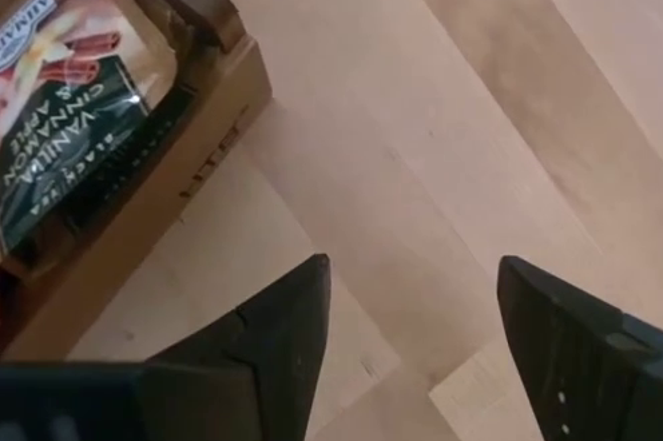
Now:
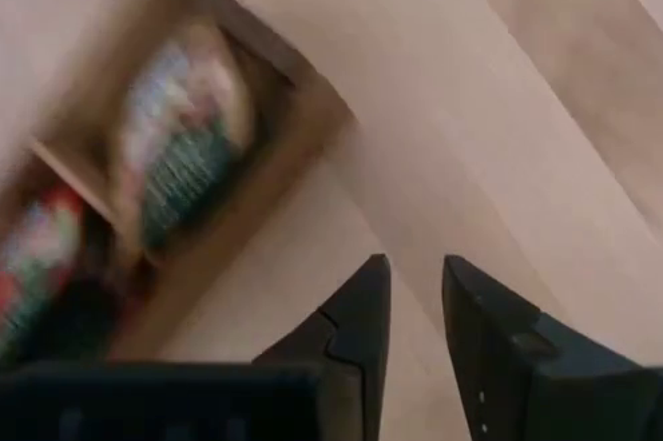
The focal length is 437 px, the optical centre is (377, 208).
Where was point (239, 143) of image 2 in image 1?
[148, 96]
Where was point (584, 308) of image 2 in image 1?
hidden
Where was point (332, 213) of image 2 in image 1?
[246, 205]
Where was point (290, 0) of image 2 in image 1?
out of view
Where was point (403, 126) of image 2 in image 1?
[326, 107]
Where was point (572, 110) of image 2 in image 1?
[496, 95]
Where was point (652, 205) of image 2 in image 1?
[570, 188]
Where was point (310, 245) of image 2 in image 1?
[221, 244]
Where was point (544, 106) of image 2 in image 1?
[470, 90]
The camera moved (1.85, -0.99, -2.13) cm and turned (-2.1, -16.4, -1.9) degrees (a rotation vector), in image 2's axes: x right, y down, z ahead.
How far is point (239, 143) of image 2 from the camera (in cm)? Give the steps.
In image 1: (148, 96)
Lens distortion: small
Corrected for the turn = (148, 96) rotated by (2.1, 16.4, 1.9) degrees = (292, 85)
Shift in y = 85 - 143 = -58 px
Pixels from centre = 85 - 208 = -123 px
Depth = (focal length × move down - pixels from centre × move ahead) / shift = (437 × (-0.99) - (-123) × (-2.13)) / (-58) = (-432.63 - 261.99) / (-58) = -694.62 / (-58) = 12.0 cm
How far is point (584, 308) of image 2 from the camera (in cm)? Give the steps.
In image 1: hidden, so can't triangulate
Estimated depth ≈ 17.1 cm
